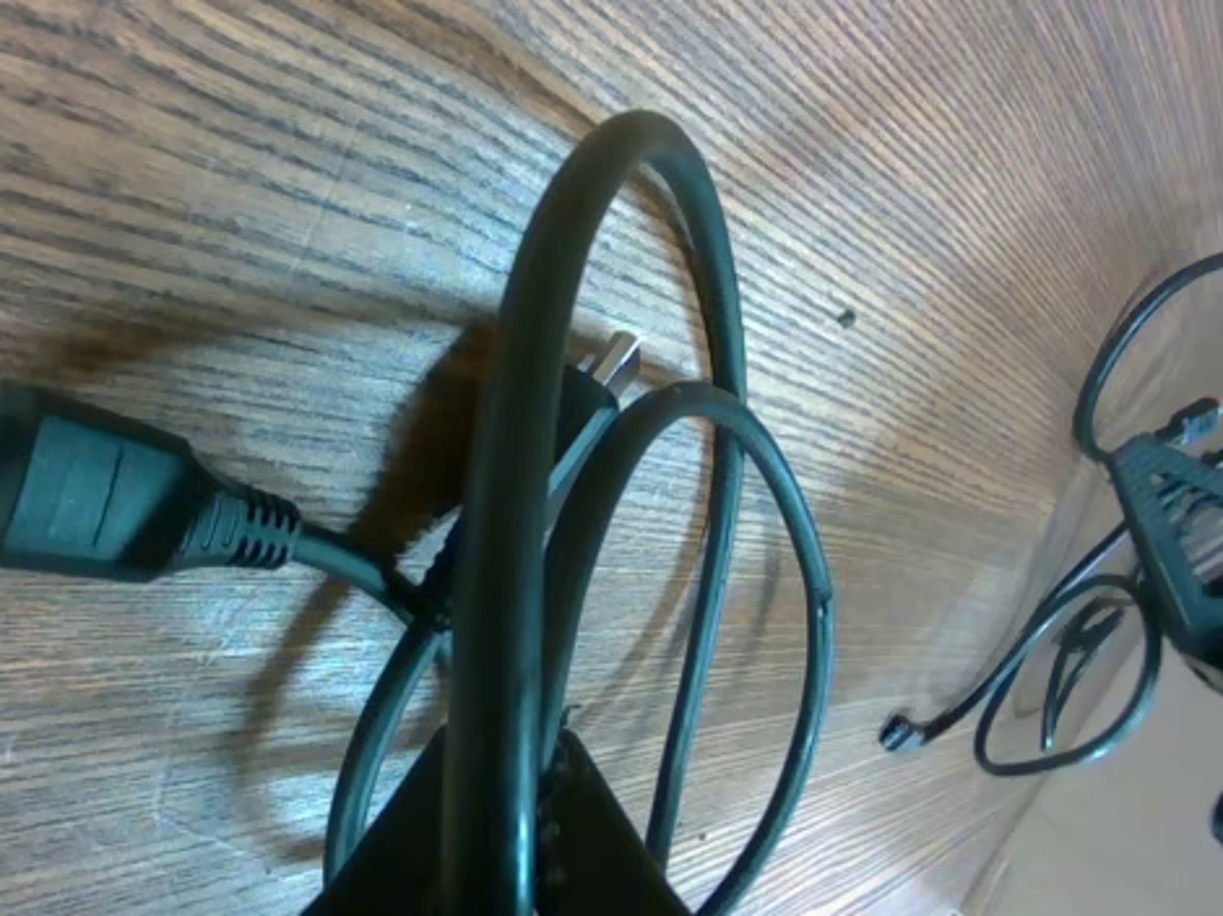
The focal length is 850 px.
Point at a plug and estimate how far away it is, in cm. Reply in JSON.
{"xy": [50, 485], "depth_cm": 7.3}
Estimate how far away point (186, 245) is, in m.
0.09
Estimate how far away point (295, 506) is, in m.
0.10
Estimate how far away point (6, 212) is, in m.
0.08
